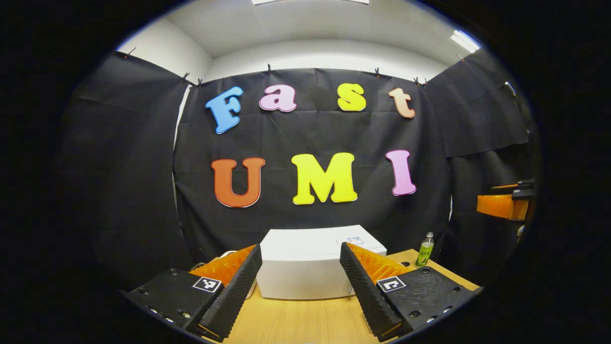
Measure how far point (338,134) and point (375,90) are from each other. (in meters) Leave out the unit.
0.488

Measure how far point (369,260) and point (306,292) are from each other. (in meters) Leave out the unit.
0.425

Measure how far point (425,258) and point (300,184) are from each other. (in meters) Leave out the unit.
0.704

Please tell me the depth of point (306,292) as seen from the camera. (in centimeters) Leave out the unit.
35.2

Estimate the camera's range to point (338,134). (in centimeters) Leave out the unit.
82.5

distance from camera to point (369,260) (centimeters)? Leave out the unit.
9.6

